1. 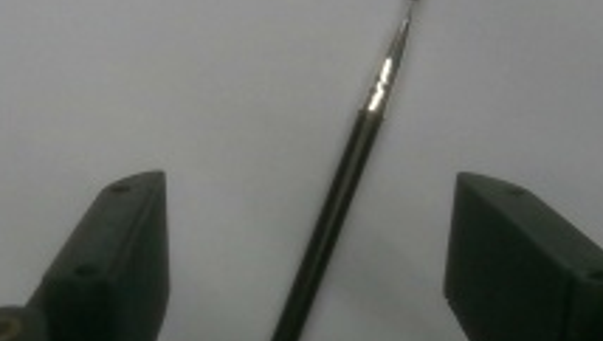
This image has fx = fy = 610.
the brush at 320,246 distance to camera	147 millimetres
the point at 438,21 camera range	158 millimetres
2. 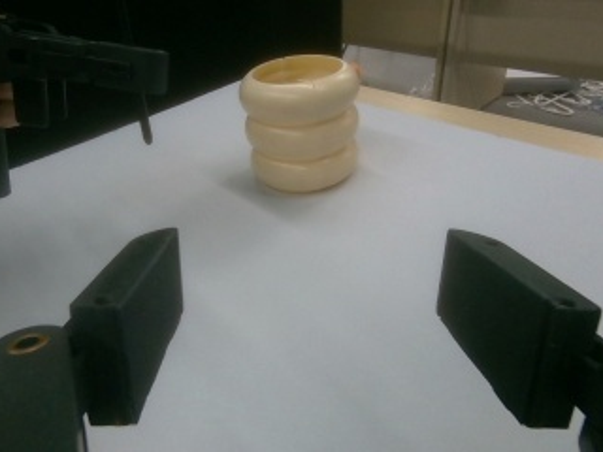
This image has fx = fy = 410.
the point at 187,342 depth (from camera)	253 millimetres
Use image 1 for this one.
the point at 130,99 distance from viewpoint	154 millimetres
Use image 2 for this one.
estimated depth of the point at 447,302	105 millimetres
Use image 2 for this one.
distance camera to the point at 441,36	1533 millimetres
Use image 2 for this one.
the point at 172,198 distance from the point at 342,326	213 millimetres
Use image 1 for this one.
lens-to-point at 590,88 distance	156 millimetres
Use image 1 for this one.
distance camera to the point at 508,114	154 millimetres
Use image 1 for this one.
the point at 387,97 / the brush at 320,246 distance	41 millimetres
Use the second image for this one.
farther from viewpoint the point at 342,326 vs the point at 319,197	the point at 319,197
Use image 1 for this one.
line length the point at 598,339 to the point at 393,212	79 millimetres
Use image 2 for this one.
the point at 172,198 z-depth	382 millimetres
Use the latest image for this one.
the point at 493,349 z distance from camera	86 millimetres
